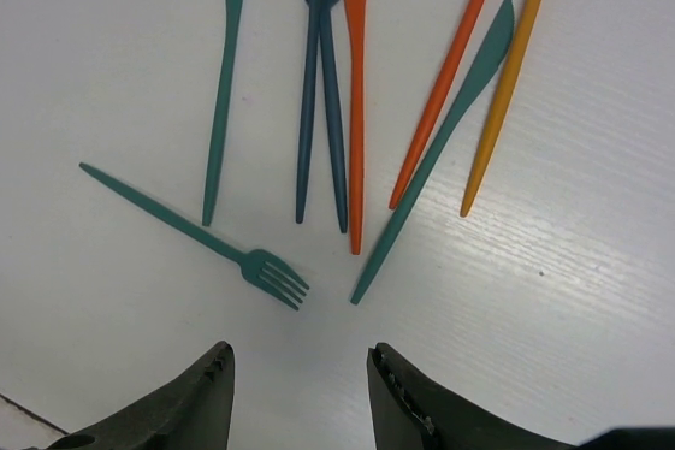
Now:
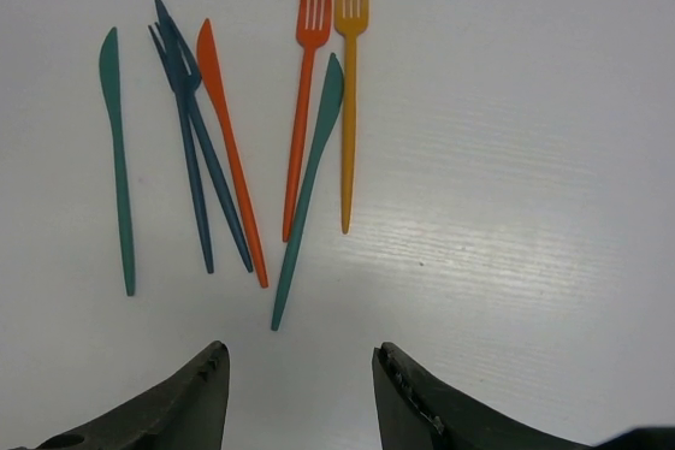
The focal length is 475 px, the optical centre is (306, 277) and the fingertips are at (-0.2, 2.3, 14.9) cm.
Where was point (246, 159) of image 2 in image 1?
[371, 105]
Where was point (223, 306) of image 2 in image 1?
[303, 262]
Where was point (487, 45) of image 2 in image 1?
out of view
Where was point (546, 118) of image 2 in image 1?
out of view
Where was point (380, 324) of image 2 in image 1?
[472, 327]
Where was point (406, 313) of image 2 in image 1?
[506, 323]
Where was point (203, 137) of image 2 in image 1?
[329, 66]
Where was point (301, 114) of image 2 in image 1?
[451, 64]
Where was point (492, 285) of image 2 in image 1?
[618, 319]
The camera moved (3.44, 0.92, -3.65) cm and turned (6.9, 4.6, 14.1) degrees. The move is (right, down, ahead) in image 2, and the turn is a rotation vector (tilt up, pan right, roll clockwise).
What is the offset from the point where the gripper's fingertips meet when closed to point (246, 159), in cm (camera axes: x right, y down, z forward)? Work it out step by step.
Same point in image 1: (371, 105)
Lens distortion: small
With the camera's turn undone = (371, 105) rotated by (-6.9, -4.6, -14.1) degrees = (296, 162)
Shift in x = 296 - 246 = 50 px
Pixels from centre = 296 - 306 = -10 px
Depth = (focal length * move right - pixels from centre * move ahead) / shift = (475 * 3.44 - (-10) * (-3.65)) / 50 = (1634 - 36.5) / 50 = 1597.5 / 50 = 31.9 cm
Right of the camera = (x - centre x) * depth / focal length = (246 - 306) * 31.9 / 475 = -4.0 cm
Down from the camera = (y - centre y) * depth / focal length = (159 - 277) * 31.9 / 475 = -7.9 cm
From the fingertips = (right, down, depth) - fingertips = (-4.0, -7.9, 31.9) - (-0.2, 2.3, 14.9) = (-3.8, -10.2, 17.0) cm
Is that point where the fingertips would close? no
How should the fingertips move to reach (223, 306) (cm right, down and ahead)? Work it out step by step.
Same point in image 1: (303, 262)
Lens distortion: small
With the camera's turn undone = (303, 262) rotated by (-6.9, -4.6, -14.1) degrees = (268, 325)
Shift in x = 268 - 223 = 45 px
Pixels from centre = 268 - 306 = -38 px
Depth = (focal length * move right - pixels from centre * move ahead) / shift = (475 * 3.44 - (-38) * (-3.65)) / 45 = (1634 - 138.7) / 45 = 1495.3 / 45 = 33.2 cm
Right of the camera = (x - centre x) * depth / focal length = (223 - 306) * 33.2 / 475 = -5.8 cm
Down from the camera = (y - centre y) * depth / focal length = (306 - 277) * 33.2 / 475 = 2.0 cm
From the fingertips = (right, down, depth) - fingertips = (-5.8, 2.0, 33.2) - (-0.2, 2.3, 14.9) = (-5.6, -0.3, 18.3) cm
Is that point where the fingertips would close? no
